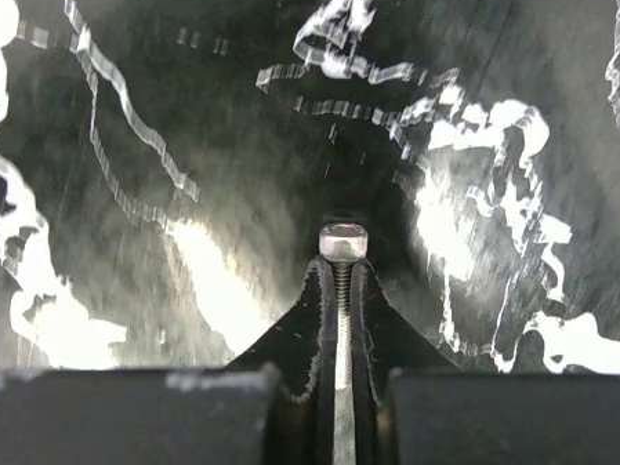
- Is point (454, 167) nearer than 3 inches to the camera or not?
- Nope.
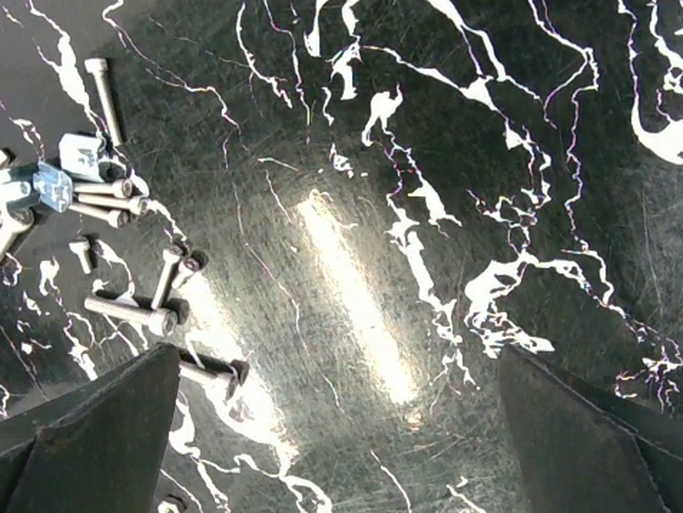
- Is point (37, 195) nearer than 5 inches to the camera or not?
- Nope.
